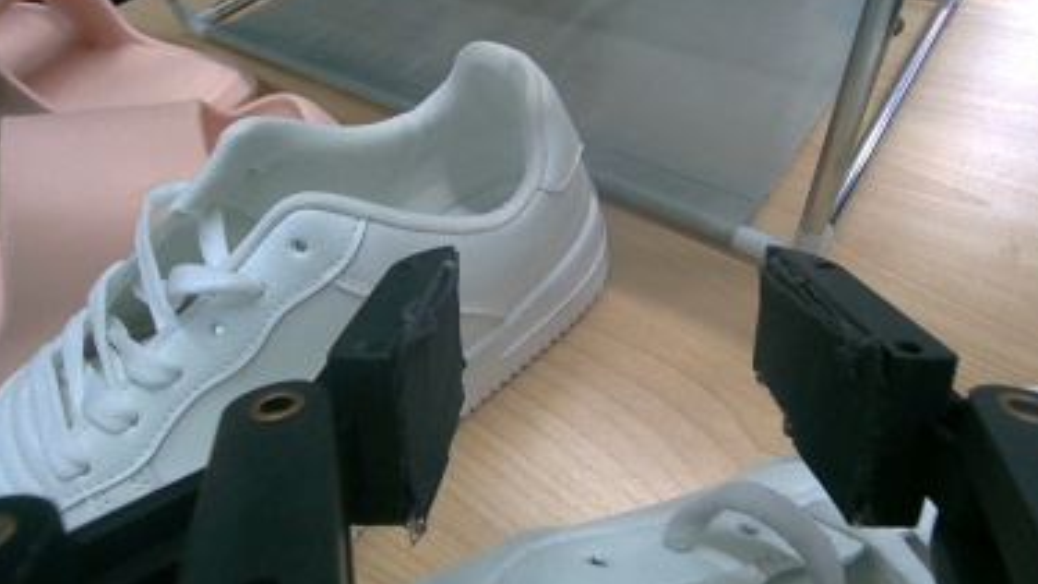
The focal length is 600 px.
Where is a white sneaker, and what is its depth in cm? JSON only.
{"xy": [311, 203], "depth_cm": 16.0}
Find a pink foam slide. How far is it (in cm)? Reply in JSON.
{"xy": [65, 59], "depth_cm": 37.7}
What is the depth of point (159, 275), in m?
0.169
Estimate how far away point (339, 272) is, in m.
0.164
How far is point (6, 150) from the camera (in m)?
0.234
